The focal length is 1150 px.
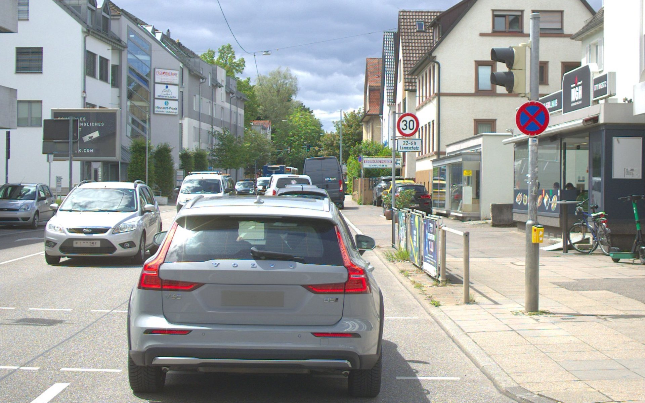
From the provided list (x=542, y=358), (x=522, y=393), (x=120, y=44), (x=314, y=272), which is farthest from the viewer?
(x=120, y=44)

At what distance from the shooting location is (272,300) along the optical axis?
7.58 meters

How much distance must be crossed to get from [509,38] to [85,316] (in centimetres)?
4584

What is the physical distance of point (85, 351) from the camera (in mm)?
10570

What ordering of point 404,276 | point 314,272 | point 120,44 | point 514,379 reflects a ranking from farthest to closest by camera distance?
point 120,44, point 404,276, point 514,379, point 314,272

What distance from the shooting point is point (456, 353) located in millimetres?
11035

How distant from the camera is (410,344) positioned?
11562mm

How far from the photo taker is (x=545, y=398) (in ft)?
27.7

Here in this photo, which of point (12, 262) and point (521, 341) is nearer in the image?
point (521, 341)

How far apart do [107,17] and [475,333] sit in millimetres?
64370

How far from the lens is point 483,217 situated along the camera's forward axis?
41.6 metres

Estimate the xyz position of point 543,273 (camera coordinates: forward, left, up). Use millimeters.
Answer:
(19283, -3733, -1273)

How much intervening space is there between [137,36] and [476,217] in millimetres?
43508

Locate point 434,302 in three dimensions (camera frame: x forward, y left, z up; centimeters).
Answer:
(1526, -151, -138)

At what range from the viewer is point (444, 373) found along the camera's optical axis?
32.3 ft

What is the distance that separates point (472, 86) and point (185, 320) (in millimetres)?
50099

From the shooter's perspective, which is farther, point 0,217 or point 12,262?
point 0,217

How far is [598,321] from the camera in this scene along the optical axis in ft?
41.7

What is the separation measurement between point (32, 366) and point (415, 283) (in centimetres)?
907

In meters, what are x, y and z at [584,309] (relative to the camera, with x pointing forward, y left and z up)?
(13.88, -3.18, -1.35)

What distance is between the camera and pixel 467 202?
155 ft

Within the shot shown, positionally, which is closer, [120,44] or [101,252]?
[101,252]

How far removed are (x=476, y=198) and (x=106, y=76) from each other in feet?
125
